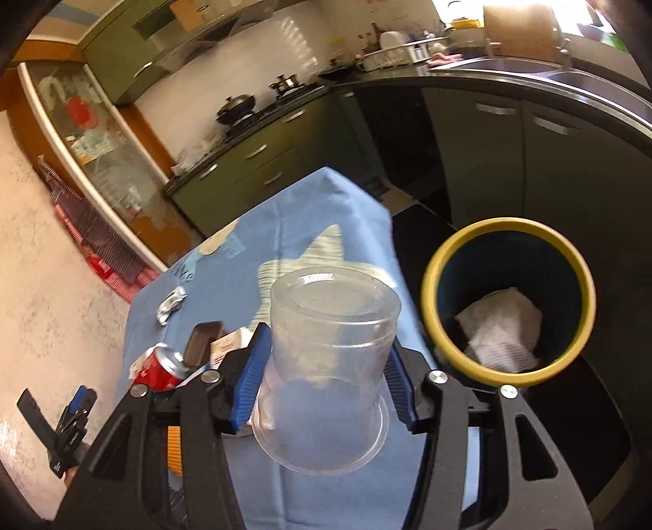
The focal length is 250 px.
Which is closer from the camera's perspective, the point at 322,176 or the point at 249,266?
the point at 249,266

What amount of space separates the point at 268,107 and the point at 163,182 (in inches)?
35.74

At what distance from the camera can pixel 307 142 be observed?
1.479m

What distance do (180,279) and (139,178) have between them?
1201 mm

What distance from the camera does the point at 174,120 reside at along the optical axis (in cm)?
149.3

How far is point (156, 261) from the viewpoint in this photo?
39.91 inches

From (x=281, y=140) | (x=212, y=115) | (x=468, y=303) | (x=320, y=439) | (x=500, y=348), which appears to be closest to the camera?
(x=320, y=439)

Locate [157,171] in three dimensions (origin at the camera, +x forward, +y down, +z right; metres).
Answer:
(1.391, -0.676, -1.172)

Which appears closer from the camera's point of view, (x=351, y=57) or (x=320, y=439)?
(x=320, y=439)

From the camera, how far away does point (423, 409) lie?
2.53 inches

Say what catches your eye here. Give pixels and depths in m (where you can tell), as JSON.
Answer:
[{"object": "clear plastic cup", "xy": [330, 355]}, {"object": "yellow-rimmed bin", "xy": [509, 302], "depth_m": 0.308}]

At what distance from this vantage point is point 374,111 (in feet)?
3.483

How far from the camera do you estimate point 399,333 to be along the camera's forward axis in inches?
8.60

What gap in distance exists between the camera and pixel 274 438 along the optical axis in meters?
0.101

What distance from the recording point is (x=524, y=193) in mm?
504

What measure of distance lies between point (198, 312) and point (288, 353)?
1.200ft

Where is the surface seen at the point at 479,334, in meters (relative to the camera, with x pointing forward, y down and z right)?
(0.297, 0.096, 0.223)

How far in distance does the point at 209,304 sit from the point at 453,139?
33.38 inches
